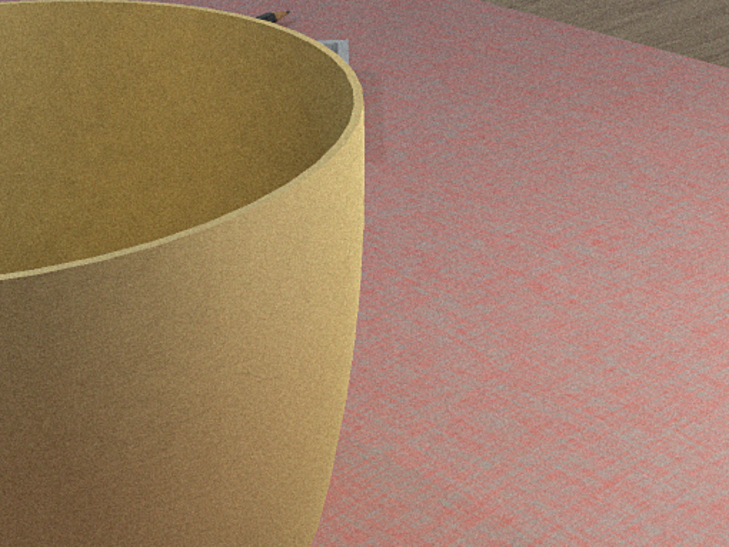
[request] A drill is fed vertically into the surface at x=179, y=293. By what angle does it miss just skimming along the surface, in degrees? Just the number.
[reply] 1
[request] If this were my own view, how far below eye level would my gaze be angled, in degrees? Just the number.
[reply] 27
